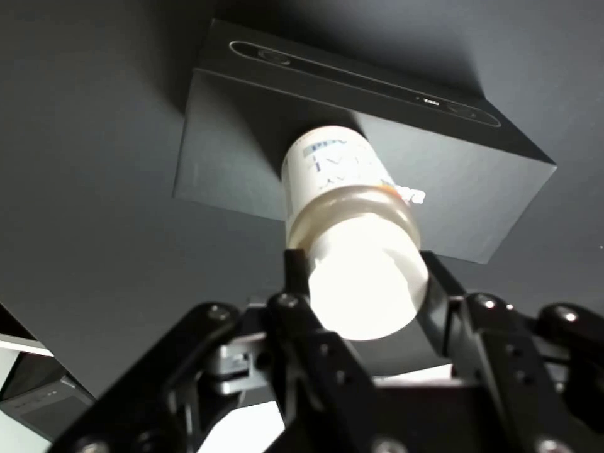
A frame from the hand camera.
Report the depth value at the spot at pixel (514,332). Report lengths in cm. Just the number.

10.9

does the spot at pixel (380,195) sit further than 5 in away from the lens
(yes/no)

Yes.

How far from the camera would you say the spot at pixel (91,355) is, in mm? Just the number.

489

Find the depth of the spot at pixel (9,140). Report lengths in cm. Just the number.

33.2

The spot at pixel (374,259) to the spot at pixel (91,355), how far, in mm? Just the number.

441

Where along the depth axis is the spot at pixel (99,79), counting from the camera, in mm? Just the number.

312

